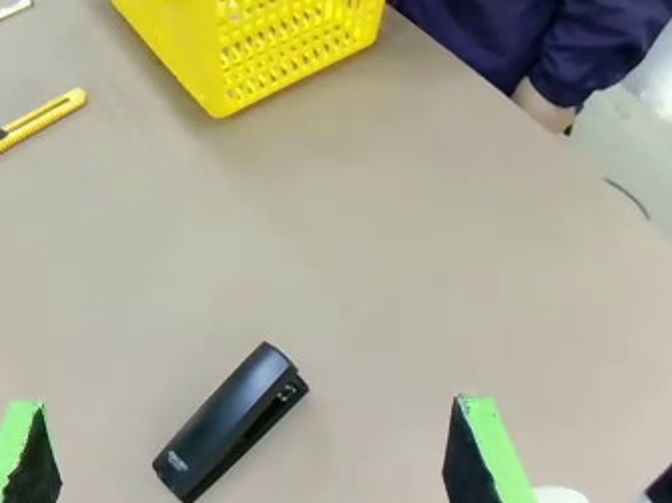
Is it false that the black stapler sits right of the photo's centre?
yes

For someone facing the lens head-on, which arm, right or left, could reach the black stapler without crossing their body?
right

